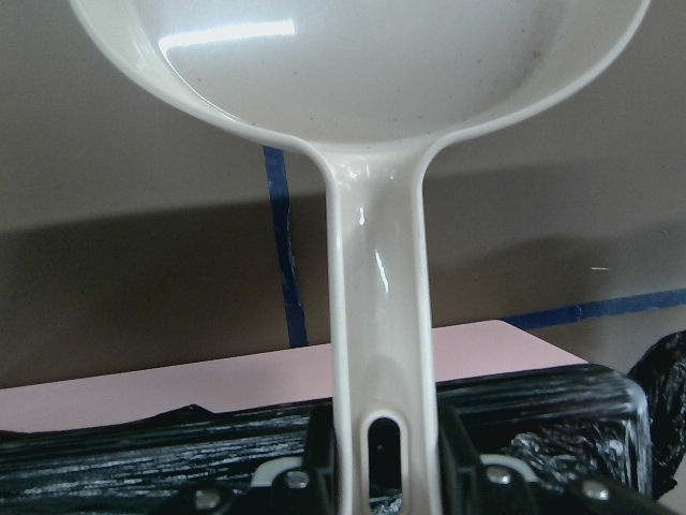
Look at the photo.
[request] how far is it pixel <445, 56> to pixel <23, 308>
Give it in centimeters. Roughly is fine. Tell me briefly.
[reply] About 25 centimetres.
[request] Between pixel <169, 421> and pixel <203, 220>, how far is it in centimeters? Roughly is fine. Tell me briefly.
[reply] They're about 12 centimetres apart.
[request] What's the depth to pixel <595, 89> in centimeters? Roughly is fine. Tell me briefly.
[reply] 27 centimetres from the camera.
